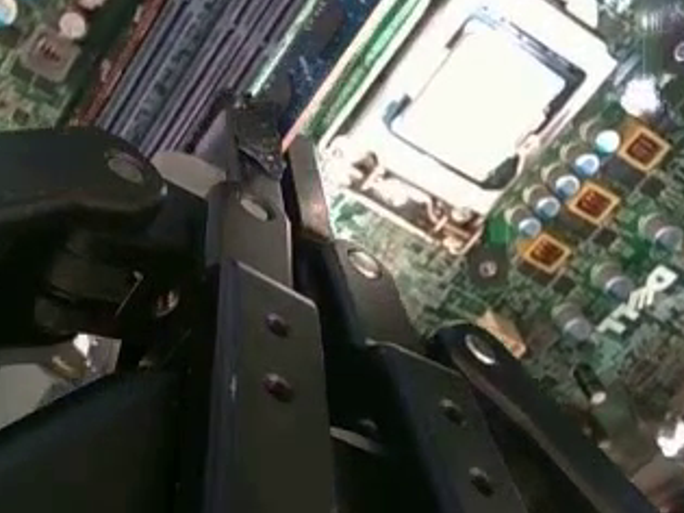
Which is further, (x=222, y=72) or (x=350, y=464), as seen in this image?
(x=222, y=72)

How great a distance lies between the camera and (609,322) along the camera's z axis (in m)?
0.27

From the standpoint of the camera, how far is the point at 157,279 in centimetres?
11.0

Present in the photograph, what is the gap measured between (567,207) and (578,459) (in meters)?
0.14

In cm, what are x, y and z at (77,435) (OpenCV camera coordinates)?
(-2.3, 1.6, 7.5)

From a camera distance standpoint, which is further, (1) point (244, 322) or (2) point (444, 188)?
(2) point (444, 188)

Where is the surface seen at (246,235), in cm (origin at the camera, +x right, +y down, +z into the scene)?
(-1.3, -0.3, 11.6)

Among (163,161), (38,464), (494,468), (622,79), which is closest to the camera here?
(38,464)

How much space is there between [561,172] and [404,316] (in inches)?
4.87

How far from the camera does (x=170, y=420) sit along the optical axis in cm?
8.3

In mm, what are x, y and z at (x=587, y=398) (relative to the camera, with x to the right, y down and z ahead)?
(74, 43, 277)

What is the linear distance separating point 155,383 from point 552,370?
205 millimetres

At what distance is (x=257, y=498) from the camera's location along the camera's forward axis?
2.74 inches

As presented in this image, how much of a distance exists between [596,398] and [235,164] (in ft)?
0.57

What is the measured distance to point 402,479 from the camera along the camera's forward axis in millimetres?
88

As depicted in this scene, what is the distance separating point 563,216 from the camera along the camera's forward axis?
0.24 meters

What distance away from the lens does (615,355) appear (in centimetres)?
27.5

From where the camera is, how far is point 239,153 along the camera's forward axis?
0.14m

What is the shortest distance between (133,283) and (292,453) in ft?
0.13

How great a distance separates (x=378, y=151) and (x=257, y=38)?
44mm

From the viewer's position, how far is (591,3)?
0.694 feet

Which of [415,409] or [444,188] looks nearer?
[415,409]

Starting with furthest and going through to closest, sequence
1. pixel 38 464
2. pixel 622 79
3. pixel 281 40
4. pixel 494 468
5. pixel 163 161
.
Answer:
pixel 622 79, pixel 281 40, pixel 163 161, pixel 494 468, pixel 38 464
